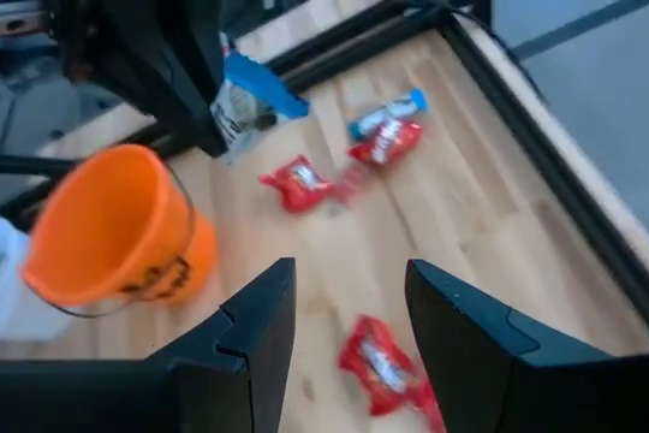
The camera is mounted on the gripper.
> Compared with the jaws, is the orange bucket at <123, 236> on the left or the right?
Left, that's it.
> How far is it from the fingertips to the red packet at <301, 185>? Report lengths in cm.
Roughly 33.7 cm.
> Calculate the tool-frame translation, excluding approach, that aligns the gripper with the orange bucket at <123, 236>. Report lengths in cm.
You'd move 25.2 cm to the left and 13.3 cm down.
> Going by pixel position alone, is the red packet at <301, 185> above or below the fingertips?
The red packet at <301, 185> appears above the fingertips in the photo.
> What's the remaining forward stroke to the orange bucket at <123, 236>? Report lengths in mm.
The orange bucket at <123, 236>: 330 mm.
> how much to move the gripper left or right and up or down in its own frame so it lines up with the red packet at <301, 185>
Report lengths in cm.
The sideways and vertical offset from the gripper's axis to the red packet at <301, 185> is 3.8 cm to the left and 7.0 cm down.
